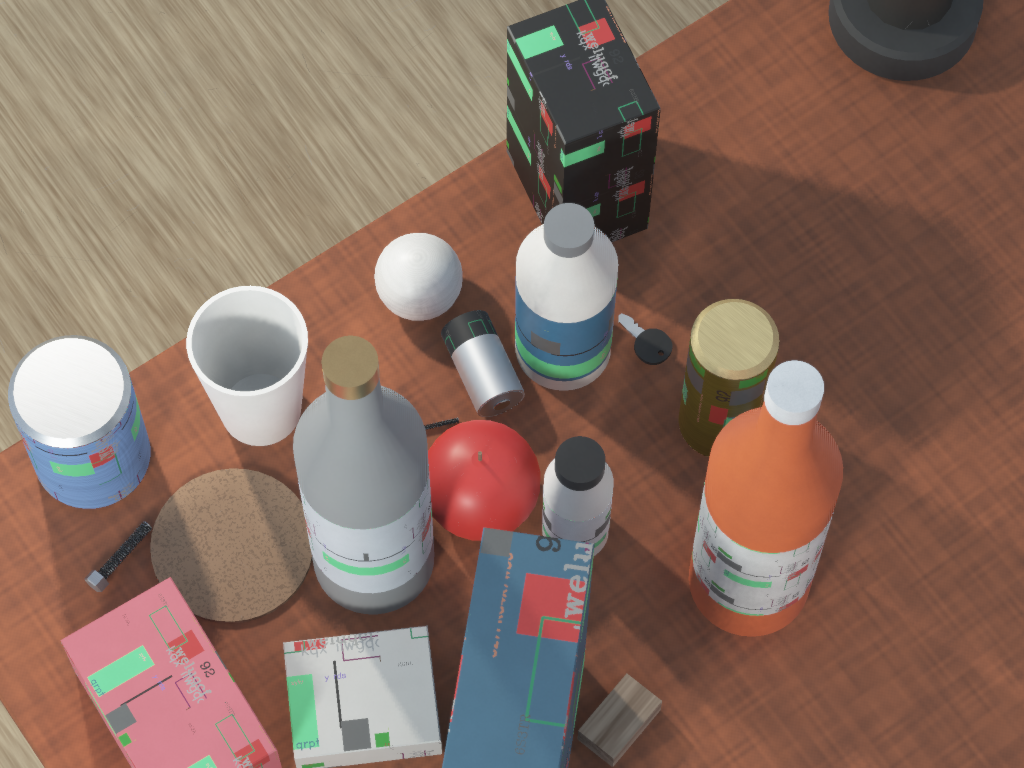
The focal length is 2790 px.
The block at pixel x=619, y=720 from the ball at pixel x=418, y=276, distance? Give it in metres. ~0.31 m
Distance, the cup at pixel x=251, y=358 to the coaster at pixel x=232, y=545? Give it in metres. ~0.12 m
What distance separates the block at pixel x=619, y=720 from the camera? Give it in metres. ~1.69 m
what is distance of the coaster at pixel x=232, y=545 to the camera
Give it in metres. ~1.75 m
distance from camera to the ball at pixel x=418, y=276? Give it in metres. ~1.77 m
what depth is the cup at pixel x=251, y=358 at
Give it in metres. ~1.78 m
